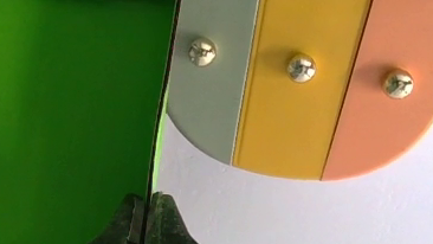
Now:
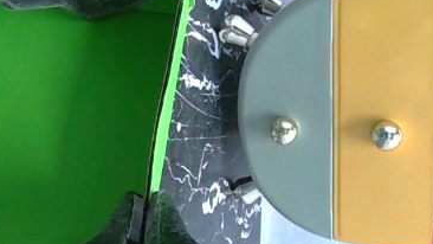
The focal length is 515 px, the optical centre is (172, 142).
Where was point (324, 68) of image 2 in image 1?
out of view
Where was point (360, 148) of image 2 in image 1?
[273, 78]
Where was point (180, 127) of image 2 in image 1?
hidden
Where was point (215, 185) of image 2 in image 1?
hidden
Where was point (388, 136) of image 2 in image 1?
[303, 69]
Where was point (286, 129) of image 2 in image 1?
[205, 51]
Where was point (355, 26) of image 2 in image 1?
out of view
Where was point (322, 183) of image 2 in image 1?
[231, 109]
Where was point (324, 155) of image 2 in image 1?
[238, 82]
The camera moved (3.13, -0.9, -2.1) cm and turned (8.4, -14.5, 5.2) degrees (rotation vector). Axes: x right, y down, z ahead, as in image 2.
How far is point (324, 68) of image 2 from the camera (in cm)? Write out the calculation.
Same point in image 1: out of view, so can't triangulate
Depth by eye ≈ 38.7 cm
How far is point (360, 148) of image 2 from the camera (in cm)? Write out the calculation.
Same point in image 1: (273, 78)
Lens distortion: small
Without the rotation = (273, 78) rotated by (-8.4, 14.5, -5.2) degrees = (414, 136)
Disparity in x = 414 − 360 = 54 px
Pixels from centre = 414 − 172 = 242 px
Depth = (focal length × move right − pixels from centre × move ahead) ÷ disparity = (515 × 3.13 − 242 × (-2.1)) ÷ 54 = (1611.95 − (-508.2)) ÷ 54 = 2120.15 ÷ 54 = 39.3 cm
